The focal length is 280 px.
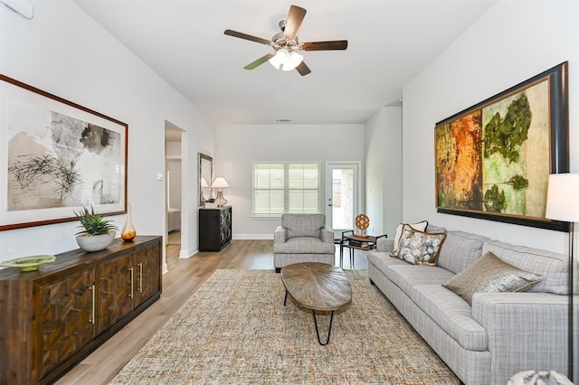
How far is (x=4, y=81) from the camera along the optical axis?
1.89 metres

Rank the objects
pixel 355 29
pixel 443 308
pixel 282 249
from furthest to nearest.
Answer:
pixel 282 249 > pixel 355 29 > pixel 443 308

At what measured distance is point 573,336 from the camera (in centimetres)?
161

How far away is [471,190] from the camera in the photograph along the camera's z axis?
289 cm

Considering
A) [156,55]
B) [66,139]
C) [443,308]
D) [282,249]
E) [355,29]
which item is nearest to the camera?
[443,308]

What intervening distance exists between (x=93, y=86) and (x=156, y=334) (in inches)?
97.2

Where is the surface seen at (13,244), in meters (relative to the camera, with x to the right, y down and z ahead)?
(-1.94, 0.37, 1.97)

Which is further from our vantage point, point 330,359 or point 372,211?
point 372,211

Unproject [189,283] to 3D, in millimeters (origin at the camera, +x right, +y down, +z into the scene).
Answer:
(-1389, 1264, 3900)

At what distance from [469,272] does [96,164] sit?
3510 millimetres

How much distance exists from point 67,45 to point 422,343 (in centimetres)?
398

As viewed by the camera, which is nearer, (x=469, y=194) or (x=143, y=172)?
(x=469, y=194)

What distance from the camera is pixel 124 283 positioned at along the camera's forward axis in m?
2.60

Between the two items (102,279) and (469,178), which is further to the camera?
(469,178)

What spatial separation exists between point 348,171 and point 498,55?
4.89m

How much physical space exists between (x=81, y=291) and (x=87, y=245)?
44 centimetres

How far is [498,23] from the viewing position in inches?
99.2

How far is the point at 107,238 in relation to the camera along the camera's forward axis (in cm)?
246

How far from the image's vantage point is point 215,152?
7.32 meters

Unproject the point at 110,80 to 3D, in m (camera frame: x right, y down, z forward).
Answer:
(-1.96, -1.23, 3.08)

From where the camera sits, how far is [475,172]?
9.29 feet

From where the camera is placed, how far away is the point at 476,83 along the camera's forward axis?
9.36ft

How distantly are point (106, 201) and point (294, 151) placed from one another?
5008mm
